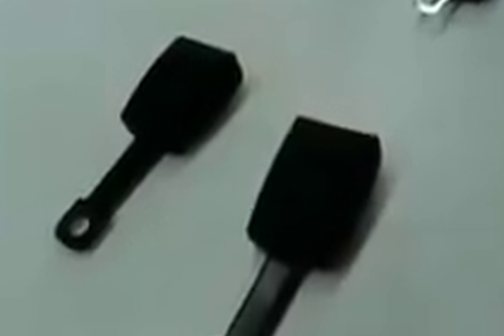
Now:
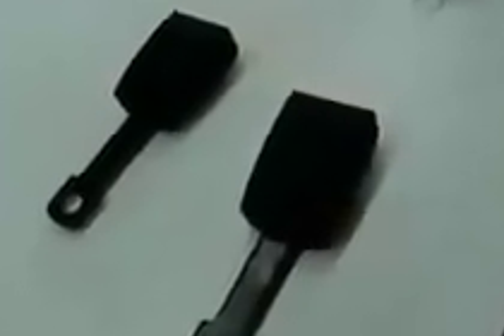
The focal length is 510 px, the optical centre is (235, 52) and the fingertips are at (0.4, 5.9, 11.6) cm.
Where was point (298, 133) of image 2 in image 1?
[303, 157]
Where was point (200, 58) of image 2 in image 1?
[206, 83]
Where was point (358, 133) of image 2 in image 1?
[362, 157]
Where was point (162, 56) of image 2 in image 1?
[167, 80]
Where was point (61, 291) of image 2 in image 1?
[67, 311]
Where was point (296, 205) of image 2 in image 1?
[301, 228]
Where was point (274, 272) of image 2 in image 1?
[280, 293]
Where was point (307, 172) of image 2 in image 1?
[311, 196]
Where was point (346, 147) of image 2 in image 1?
[350, 172]
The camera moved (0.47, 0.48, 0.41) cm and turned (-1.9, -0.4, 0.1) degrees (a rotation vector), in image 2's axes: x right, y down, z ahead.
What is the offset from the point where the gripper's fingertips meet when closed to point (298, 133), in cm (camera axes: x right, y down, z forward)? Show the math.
Match in image 1: (303, 157)
Lens distortion: small
Corrected for the turn = (303, 157) rotated by (1.9, 0.4, -0.1) degrees = (306, 139)
Parallax in x = 306 - 298 = 8 px, too small to triangulate
Depth by eye ≈ 24.8 cm
Right of the camera = (x - centre x) · depth / focal length = (298 - 235) · 24.8 / 510 = 3.1 cm
Down from the camera = (y - centre y) · depth / focal length = (133 - 52) · 24.8 / 510 = 3.9 cm
From the fingertips = (right, down, depth) - fingertips = (3.1, 3.9, 24.8) - (0.4, 5.9, 11.6) = (2.7, -2.0, 13.2) cm
If I closed now, would that point be between the fingertips? no
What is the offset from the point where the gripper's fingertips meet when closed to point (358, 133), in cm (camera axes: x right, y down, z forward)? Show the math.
Match in image 1: (362, 157)
Lens distortion: small
Corrected for the turn = (362, 157) rotated by (1.9, 0.4, -0.1) degrees = (365, 139)
Parallax in x = 365 - 358 = 7 px, too small to triangulate
Depth by eye ≈ 23.9 cm
Right of the camera ≈ 5.9 cm
Down from the camera ≈ 3.9 cm
From the fingertips = (right, down, depth) - fingertips = (5.9, 3.9, 23.9) - (0.4, 5.9, 11.6) = (5.5, -2.0, 12.3) cm
If I closed now, would that point be between the fingertips? no
